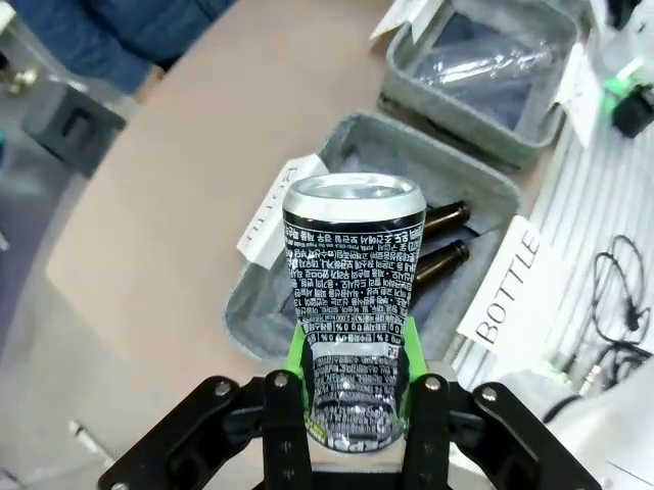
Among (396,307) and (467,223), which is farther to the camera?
(467,223)

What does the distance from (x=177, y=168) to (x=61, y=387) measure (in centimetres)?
163.3

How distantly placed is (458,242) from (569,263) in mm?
305

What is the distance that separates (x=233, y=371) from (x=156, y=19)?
61.0cm

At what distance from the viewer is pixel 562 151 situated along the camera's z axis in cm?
58.7

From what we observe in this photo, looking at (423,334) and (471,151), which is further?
(471,151)

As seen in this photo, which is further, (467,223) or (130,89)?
(130,89)

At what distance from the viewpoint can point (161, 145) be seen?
519 mm

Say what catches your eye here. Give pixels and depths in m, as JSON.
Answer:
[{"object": "black can", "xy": [353, 307], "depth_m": 0.117}]

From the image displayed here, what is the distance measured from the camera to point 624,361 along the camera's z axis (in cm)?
48.3

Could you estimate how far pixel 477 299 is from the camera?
32.5cm

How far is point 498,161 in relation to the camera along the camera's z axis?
43.9 cm

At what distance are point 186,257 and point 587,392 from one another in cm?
66.1

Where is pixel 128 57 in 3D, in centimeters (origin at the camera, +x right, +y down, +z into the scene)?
(-38.0, -36.9, 57.2)

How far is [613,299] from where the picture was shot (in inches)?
20.66

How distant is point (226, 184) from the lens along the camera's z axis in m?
0.493

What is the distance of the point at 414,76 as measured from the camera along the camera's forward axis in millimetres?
487

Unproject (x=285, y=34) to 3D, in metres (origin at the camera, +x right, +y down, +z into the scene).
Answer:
(-0.068, -0.354, 0.535)
